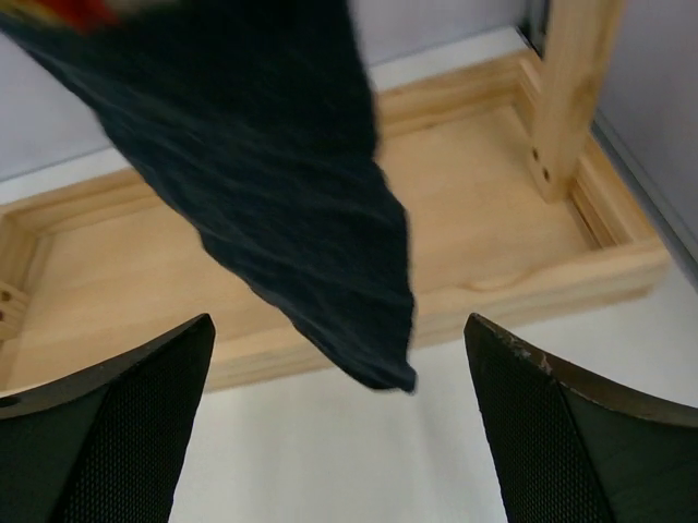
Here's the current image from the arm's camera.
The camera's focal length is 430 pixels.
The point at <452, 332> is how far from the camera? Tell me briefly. Relative to the camera, the point at <452, 332> sits at a depth of 11.7 in.
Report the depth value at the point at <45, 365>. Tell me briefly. The point at <45, 365> sits 15.1 in from the camera.
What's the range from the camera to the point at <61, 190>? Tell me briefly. Seen from the camera, the point at <61, 190> lies at a depth of 17.4 in.
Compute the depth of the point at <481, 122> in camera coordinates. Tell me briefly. The point at <481, 122> sits 16.3 in from the camera.
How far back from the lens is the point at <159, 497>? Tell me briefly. In this image, the depth of the point at <159, 497> is roughly 4.3 in.
